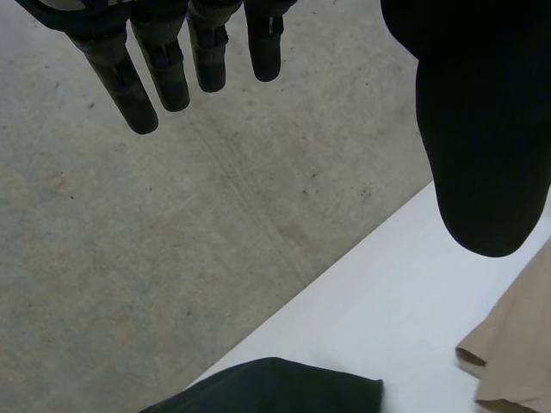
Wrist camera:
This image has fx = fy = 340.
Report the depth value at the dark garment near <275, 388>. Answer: I'd say 0.310 m.
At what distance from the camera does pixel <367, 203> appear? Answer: That's 0.712 m.
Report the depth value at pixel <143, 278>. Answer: Close to 0.577 m.
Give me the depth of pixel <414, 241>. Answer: Around 0.538 m.
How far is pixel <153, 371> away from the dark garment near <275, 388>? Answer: Looks like 0.353 m.
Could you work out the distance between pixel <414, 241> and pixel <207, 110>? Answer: Estimated: 0.430 m.
